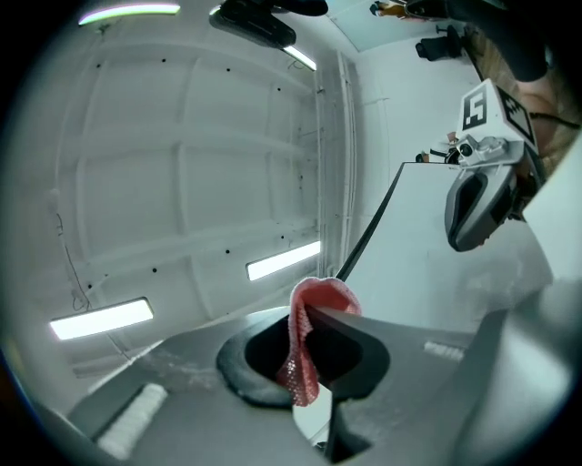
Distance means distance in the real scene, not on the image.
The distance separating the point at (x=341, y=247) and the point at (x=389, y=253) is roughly 2.46 meters.
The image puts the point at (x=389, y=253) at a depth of 0.25 meters.
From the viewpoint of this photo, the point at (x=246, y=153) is 1.83 meters away.
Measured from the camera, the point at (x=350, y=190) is 2.31 meters away.
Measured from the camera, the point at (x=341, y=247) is 2.59 meters away.
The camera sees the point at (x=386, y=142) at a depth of 1.94 meters.
